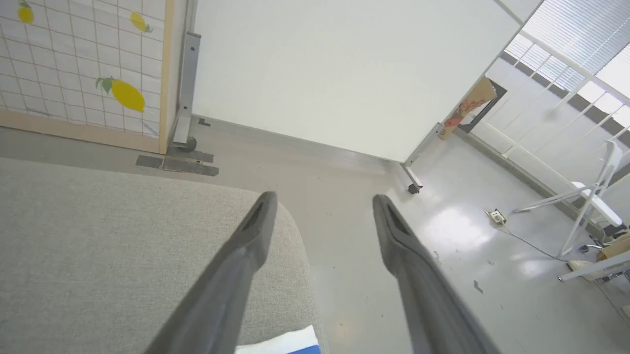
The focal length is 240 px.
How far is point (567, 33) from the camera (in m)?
1.765
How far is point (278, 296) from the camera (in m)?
0.314
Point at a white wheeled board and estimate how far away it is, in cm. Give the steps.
Pixel: (337, 73)
Opposite edges: (195, 80), (476, 80)
Span in the image = 476 - 195 = 281 px
Actual span: about 121.5 cm
Distance = focal length * actual span / span in the image = 240 * 121.5 / 281 = 103.8 cm
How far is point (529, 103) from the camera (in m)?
2.078
